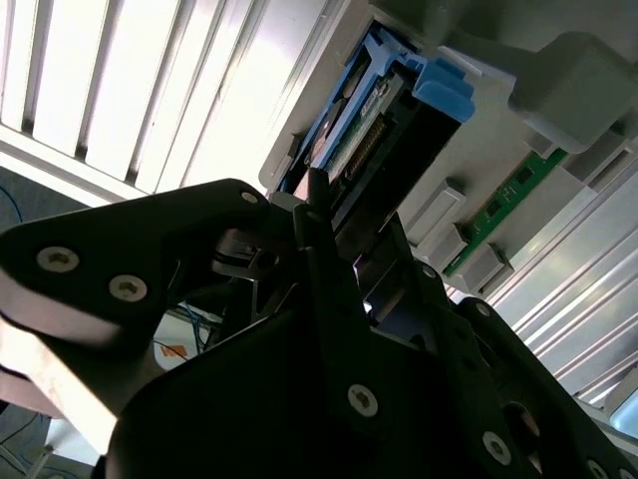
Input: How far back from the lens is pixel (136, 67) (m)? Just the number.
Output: 0.263
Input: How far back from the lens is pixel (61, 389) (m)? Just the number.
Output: 0.065
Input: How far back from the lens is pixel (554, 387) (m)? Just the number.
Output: 0.097
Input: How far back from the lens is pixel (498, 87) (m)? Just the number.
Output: 0.249
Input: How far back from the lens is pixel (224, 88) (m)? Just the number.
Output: 0.268
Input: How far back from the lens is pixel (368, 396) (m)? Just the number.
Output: 0.066
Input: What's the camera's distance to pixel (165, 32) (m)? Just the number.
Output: 0.251
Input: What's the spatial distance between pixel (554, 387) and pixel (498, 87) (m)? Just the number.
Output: 0.210
